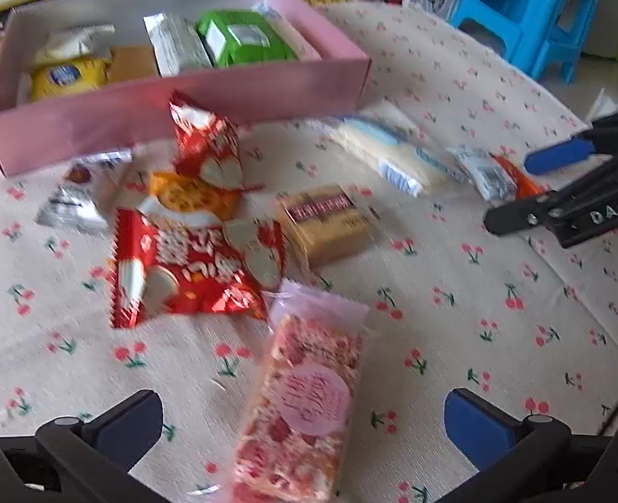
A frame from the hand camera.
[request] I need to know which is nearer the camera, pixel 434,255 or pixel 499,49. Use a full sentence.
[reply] Between pixel 434,255 and pixel 499,49, the lens is nearest to pixel 434,255.
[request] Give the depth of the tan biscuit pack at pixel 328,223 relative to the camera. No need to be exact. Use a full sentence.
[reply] The tan biscuit pack at pixel 328,223 sits 215 millimeters from the camera.
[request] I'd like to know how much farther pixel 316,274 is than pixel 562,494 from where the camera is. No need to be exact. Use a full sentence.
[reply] Pixel 316,274 sits deeper in the scene than pixel 562,494, by 161 millimeters.
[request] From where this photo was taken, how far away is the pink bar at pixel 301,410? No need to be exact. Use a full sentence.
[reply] Relative to the camera, the pink bar at pixel 301,410 sits at a depth of 147 millimeters.
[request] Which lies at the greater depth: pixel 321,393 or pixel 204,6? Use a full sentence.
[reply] Between pixel 321,393 and pixel 204,6, the more distant from the lens is pixel 204,6.
